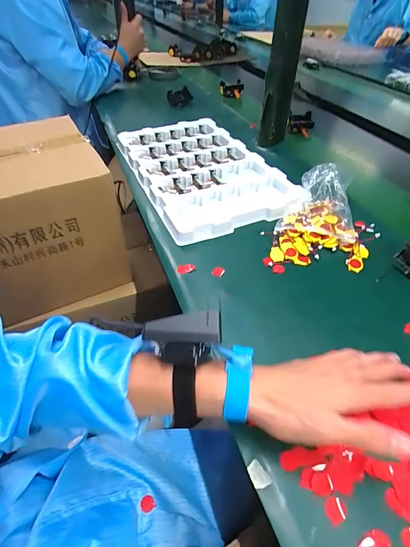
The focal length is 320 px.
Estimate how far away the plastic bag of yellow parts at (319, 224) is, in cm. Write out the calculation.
Opposite edges: (334, 163), (273, 264)
Actual size ≈ 17.8 cm
Size in pixels = √((334 - 273)² + (264 - 163)²) = 118 px
Depth = focal length × actual size / size in pixels = 320 × 17.8 / 118 = 48.3 cm
